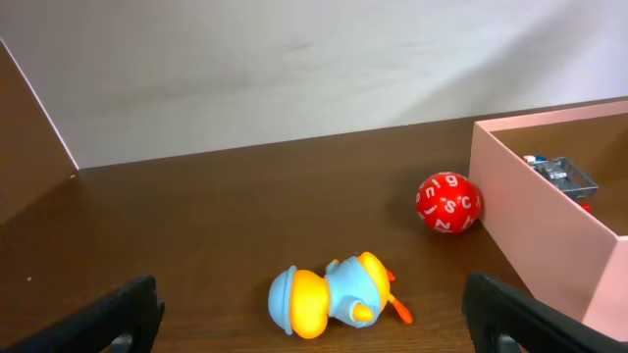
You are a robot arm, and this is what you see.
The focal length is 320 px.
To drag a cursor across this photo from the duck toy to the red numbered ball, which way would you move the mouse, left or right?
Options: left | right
right

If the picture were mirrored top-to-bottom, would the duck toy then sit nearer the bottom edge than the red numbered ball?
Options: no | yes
no

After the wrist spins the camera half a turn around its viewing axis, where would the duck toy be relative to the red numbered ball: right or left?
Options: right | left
right

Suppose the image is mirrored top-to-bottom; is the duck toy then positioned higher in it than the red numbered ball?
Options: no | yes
yes

